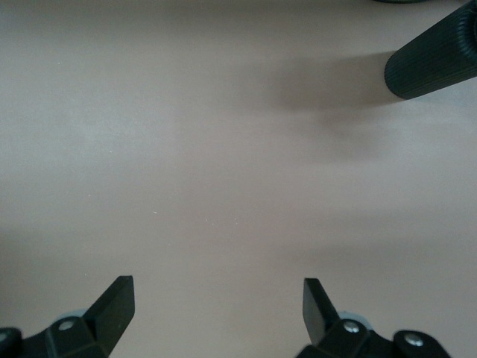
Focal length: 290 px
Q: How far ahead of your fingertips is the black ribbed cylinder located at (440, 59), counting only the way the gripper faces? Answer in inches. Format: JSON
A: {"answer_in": 10}
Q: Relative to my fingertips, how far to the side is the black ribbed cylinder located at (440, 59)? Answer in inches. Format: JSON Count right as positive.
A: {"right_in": 12}
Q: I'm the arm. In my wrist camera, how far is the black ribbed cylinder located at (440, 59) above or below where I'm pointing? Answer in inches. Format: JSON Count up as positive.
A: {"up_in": 8}
